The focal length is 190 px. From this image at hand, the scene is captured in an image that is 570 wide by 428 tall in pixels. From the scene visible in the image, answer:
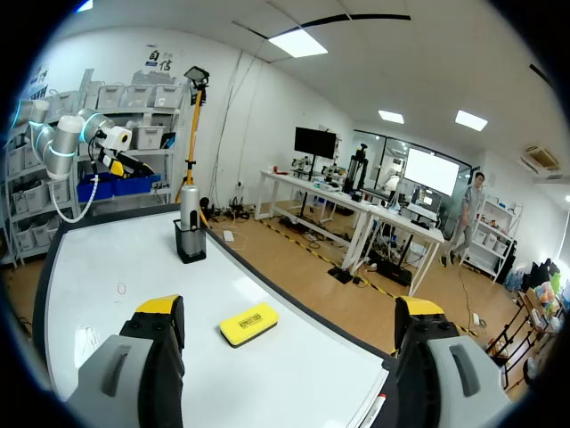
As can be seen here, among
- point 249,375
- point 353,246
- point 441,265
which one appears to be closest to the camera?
point 249,375

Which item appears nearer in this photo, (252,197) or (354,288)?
(354,288)

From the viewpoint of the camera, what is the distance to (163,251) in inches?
17.50

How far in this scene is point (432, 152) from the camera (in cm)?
404.8

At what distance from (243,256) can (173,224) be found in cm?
132.6

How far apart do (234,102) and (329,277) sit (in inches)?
106.66

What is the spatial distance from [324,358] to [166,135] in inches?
85.52

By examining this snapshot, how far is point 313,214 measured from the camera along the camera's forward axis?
11.527ft

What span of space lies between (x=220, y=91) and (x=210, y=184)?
140.5cm

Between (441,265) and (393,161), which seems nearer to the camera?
(441,265)

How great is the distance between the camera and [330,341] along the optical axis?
0.303 m

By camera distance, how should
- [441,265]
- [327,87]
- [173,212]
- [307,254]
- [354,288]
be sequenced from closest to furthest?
[173,212], [354,288], [307,254], [441,265], [327,87]

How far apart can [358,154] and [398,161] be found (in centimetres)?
175.2

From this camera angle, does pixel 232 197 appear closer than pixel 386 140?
Yes

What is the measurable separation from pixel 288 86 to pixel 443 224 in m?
5.322

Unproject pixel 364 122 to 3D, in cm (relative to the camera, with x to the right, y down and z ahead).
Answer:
(236.3, -300.3, 503.0)

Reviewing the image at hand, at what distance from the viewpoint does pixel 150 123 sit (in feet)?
4.028

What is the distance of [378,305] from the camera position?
147.5 cm

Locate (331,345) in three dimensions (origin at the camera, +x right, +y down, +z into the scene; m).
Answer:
(0.081, 0.243, 0.293)

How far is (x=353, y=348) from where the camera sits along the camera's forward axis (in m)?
0.288

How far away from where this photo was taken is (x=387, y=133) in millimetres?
4714

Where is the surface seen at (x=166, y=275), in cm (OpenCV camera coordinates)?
(-29.7, 13.8, 37.0)

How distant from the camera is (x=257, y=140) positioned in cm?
296.4
